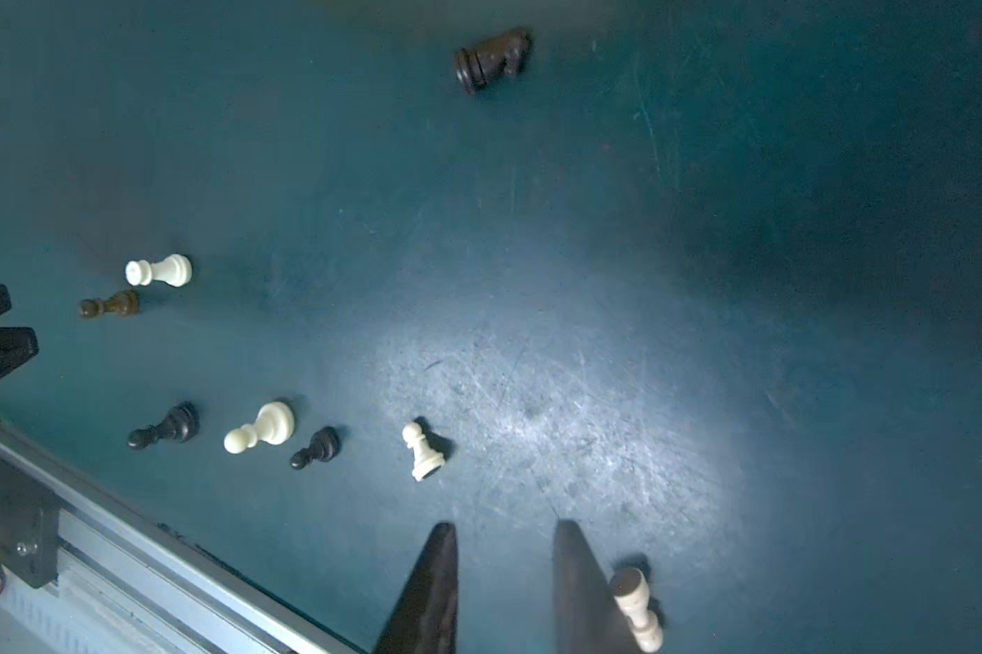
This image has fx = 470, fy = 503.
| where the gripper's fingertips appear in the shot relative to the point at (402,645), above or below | above |
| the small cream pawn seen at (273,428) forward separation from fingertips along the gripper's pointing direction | 13.3 cm |
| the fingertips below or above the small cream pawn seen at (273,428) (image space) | below |
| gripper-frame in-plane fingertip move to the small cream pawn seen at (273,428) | left: 11.8 cm, then down: 9.0 cm |
